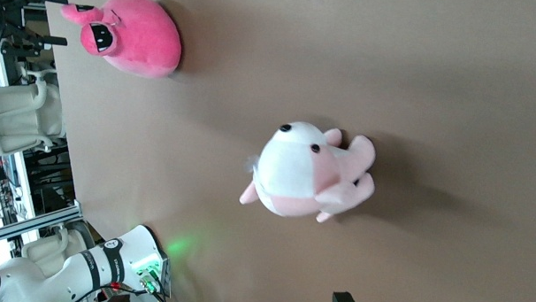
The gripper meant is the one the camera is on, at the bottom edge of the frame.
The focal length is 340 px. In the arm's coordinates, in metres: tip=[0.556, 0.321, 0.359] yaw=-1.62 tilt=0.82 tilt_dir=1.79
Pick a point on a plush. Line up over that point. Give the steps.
Plush: at (304, 176)
Spot straight below the gripper: (460, 157)
Gap right in the image ~ -0.116 m
Gap up in the image ~ -0.015 m
Image right, in the arm's axes = (cos(yaw), sin(yaw)) = (cos(-1.62), sin(-1.62)) = (-0.049, -0.999)
Image up, in the arm's axes = (-sin(yaw), cos(yaw)) = (0.999, -0.049)
Move = gap right * image right + gap up * image up = -0.116 * (-0.049, -0.999) + (-0.015) * (0.999, -0.049) = (-0.009, 0.117) m
Target = tip + move = (0.556, 0.321) + (-0.009, 0.117) = (0.547, 0.438) m
Length of the move = sqrt((-0.009)**2 + 0.117**2) = 0.117 m
Lined up before moving (within 0.02 m)? 0.117 >= 0.02, so no
